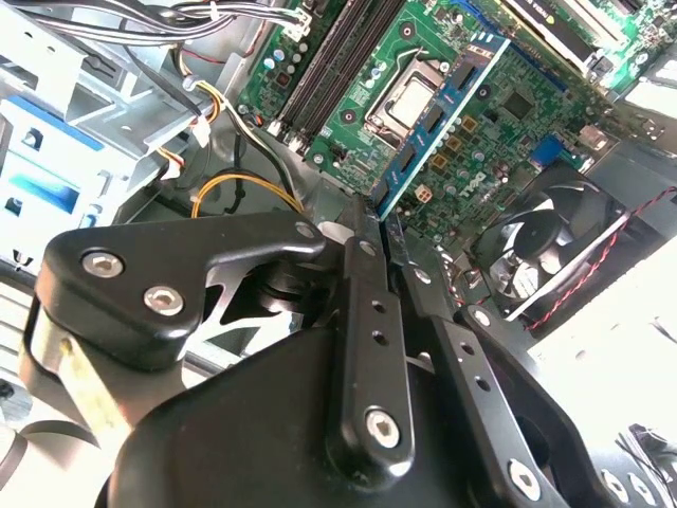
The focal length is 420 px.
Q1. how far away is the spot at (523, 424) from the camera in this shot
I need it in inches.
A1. The depth is 3.9 inches.

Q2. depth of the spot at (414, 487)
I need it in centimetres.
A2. The spot at (414, 487) sits about 6.6 centimetres away.

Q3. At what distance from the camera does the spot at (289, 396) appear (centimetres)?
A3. About 7.2 centimetres from the camera.

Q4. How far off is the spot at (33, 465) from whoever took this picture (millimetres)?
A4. Around 406 millimetres.

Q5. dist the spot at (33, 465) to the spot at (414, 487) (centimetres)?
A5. I get 49.1 centimetres.

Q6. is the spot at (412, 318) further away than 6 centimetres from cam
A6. yes

